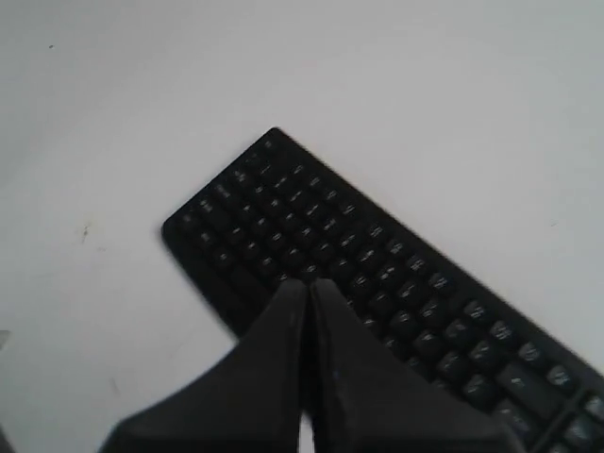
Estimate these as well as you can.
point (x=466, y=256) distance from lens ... 0.347 m
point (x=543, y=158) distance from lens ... 0.375 m
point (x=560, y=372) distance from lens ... 0.279 m
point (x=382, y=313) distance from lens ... 0.315 m
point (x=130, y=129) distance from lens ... 0.461 m
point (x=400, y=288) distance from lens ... 0.321 m
